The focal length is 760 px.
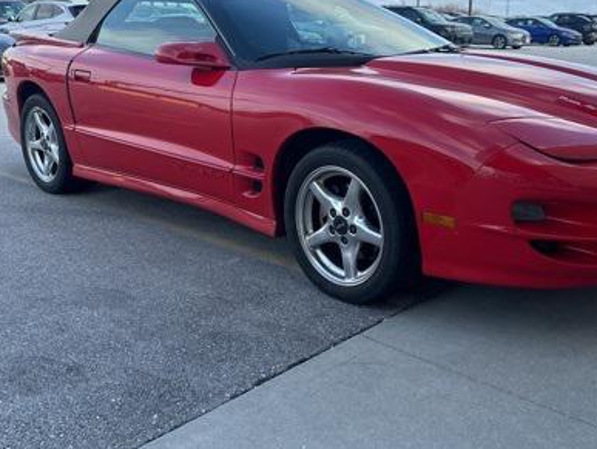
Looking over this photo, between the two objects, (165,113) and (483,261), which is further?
(165,113)

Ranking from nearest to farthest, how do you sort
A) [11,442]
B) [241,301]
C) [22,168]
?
[11,442], [241,301], [22,168]

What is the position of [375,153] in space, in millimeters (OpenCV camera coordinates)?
(316, -291, 3082)

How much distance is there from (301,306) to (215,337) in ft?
1.48

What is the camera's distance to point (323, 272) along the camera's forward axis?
337 cm

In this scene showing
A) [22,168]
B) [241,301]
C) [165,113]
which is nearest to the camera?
[241,301]

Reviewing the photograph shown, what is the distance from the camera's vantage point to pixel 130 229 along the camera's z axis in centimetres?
444

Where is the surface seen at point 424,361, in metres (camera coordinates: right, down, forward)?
(0.46, 0.50, 2.78)

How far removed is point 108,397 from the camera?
2596 mm

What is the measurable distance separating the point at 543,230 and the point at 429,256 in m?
0.47

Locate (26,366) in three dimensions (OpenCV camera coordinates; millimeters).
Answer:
(-961, 502, 2812)

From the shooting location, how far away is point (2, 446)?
2.33m

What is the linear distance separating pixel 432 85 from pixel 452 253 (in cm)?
78

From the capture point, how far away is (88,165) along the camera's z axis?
4.74m

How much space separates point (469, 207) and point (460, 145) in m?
0.23

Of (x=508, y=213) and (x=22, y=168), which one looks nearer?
(x=508, y=213)

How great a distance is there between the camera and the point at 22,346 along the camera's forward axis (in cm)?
297

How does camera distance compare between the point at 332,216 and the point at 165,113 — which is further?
the point at 165,113

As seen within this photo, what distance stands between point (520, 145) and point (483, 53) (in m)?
1.63

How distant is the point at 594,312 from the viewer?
10.3 ft

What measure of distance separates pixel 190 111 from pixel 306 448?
2.03 metres

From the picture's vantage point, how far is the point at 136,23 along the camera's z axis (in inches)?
174

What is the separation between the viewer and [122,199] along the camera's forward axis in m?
5.11
